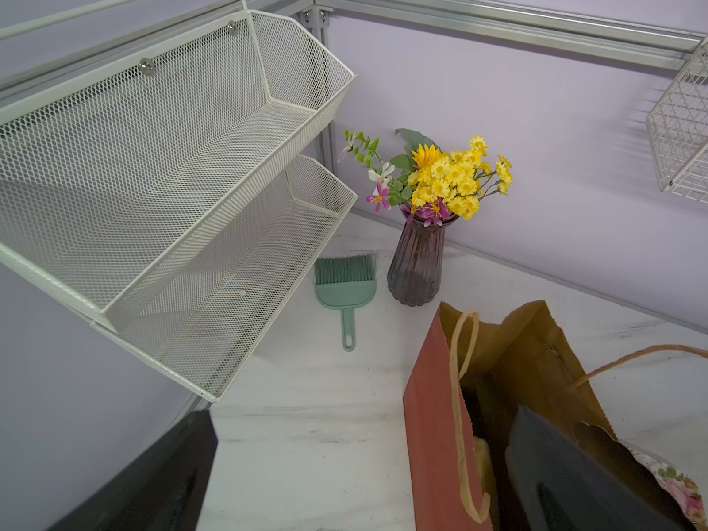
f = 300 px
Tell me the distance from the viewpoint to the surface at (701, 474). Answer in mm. 395 millimetres
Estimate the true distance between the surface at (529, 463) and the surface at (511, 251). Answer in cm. 62.0 centimetres
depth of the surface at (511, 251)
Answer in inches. 24.5 inches
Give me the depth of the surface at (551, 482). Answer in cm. 7.4 centimetres
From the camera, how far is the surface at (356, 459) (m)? 0.431 metres
